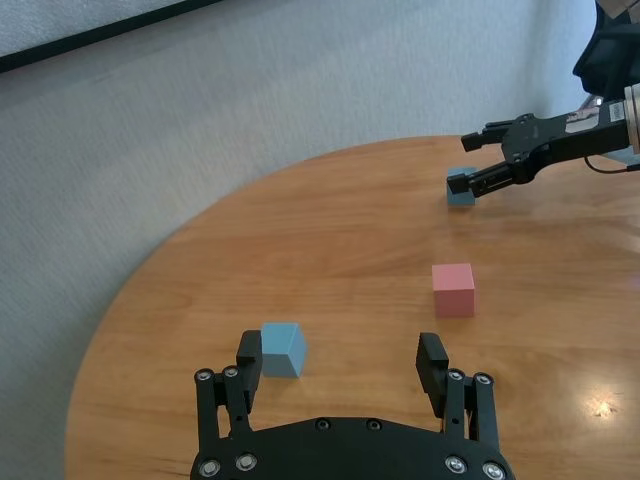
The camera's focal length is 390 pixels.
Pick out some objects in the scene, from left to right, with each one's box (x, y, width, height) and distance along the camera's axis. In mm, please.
- blue cube: [262, 323, 45, 55], 290 mm
- pink cube: [432, 264, 43, 53], 299 mm
- blue cube: [446, 167, 31, 39], 425 mm

